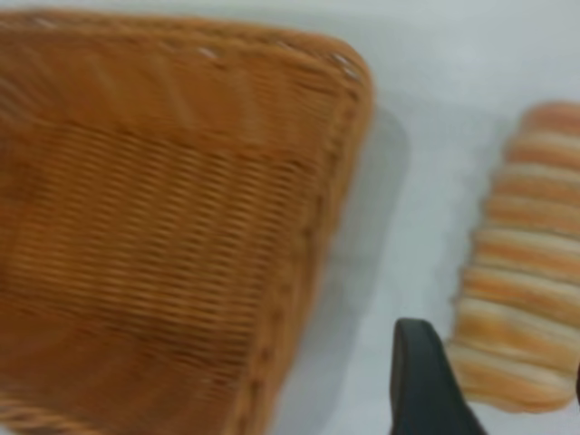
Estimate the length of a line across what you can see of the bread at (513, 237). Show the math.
True size ≈ 12.0 cm
Edges: (513, 137), (513, 410)
Size in pixels = 410 - 137 = 273 px
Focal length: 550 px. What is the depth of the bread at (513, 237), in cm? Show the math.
Depth = focal length * true size / size in pixels = 550 * 12.0 / 273 = 24.2 cm
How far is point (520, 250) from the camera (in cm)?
23.6
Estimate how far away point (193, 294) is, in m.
0.321
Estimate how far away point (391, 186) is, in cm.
30.4
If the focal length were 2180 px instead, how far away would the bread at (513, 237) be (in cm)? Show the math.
Depth = focal length * true size / size in pixels = 2180 * 12.0 / 273 = 95.8 cm
